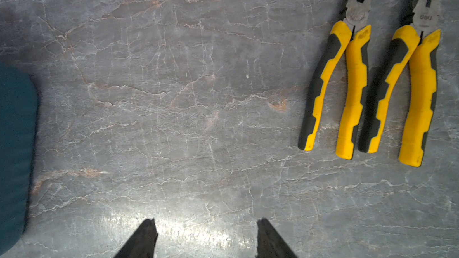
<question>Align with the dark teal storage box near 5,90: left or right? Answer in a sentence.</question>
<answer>To bring the tool in line with the dark teal storage box near 5,90, nudge it left.</answer>
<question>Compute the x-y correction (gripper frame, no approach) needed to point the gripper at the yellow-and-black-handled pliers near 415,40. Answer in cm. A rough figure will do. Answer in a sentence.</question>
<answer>To line the gripper up with the yellow-and-black-handled pliers near 415,40 in its own frame, it should move 20 cm right and 8 cm up.</answer>
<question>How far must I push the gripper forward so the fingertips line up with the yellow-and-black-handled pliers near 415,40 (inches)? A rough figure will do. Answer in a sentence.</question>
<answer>The forward distance from the fingertips along the tool axis to the yellow-and-black-handled pliers near 415,40 is 5 in.</answer>
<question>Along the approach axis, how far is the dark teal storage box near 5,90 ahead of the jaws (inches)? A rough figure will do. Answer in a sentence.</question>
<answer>Ignoring sideways offset, the dark teal storage box near 5,90 is ahead of the fingertips along the gripper's pointing direction by 5 in.</answer>
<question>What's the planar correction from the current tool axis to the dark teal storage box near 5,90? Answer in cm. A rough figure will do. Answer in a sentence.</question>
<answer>In the gripper's own frame, pointing the fingers straight at the dark teal storage box near 5,90 calls for a shift of 21 cm left and 3 cm up.</answer>
